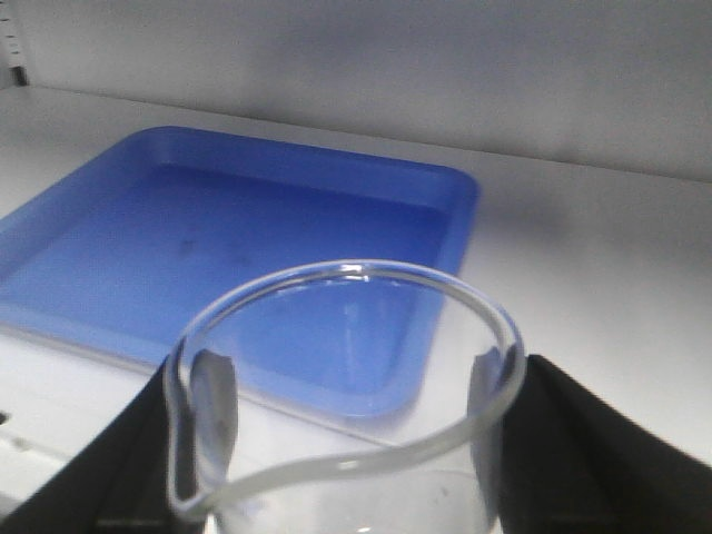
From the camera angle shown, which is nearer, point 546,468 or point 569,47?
point 546,468

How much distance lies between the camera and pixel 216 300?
1.190 feet

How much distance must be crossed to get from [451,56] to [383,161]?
0.446 ft

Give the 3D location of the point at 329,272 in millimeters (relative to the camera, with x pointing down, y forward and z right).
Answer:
(5, 130, -6)

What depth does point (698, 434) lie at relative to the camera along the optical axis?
0.974 ft

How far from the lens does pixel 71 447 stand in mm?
292

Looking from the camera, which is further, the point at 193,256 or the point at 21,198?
the point at 21,198

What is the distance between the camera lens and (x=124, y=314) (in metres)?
0.36

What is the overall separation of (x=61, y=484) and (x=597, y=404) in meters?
0.08

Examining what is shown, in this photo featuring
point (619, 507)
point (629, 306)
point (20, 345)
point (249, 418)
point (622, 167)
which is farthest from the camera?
point (622, 167)

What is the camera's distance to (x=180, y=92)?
2.125ft

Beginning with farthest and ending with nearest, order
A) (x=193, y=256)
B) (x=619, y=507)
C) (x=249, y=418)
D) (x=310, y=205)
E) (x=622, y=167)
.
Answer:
1. (x=622, y=167)
2. (x=310, y=205)
3. (x=193, y=256)
4. (x=249, y=418)
5. (x=619, y=507)

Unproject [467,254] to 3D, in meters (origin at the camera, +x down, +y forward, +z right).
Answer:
(0.003, 0.422, 0.086)

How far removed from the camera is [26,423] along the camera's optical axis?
30.3 cm

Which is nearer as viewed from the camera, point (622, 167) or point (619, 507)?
point (619, 507)

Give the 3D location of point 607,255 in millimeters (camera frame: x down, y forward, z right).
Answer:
(4, 422, 192)

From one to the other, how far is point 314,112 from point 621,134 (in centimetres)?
31.0

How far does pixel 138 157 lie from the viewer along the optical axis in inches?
20.01

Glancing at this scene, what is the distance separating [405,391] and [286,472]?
20.0cm

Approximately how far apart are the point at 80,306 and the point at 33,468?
114 millimetres

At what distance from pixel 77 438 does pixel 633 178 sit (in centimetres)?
49.2

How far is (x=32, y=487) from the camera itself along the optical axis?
280 millimetres

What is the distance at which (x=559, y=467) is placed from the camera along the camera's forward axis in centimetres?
7.8
